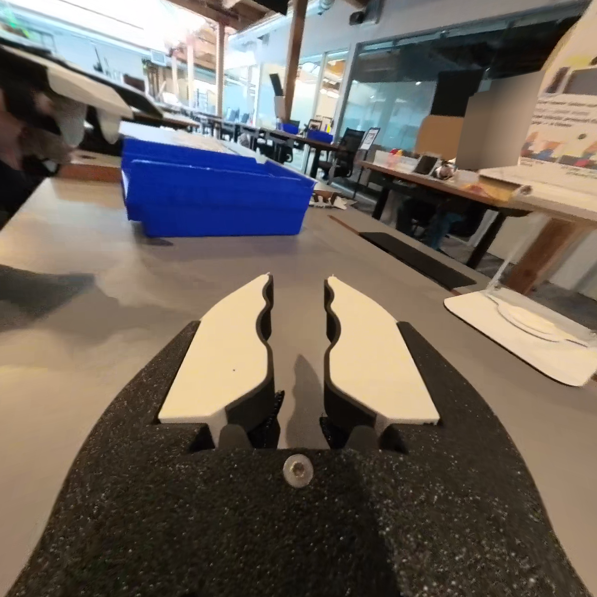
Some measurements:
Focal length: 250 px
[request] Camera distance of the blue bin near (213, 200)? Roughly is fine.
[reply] 373mm
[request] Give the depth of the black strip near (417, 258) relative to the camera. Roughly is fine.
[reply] 533mm
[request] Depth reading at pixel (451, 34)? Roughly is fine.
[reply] 3521mm
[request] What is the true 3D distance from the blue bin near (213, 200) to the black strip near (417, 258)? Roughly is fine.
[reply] 417mm
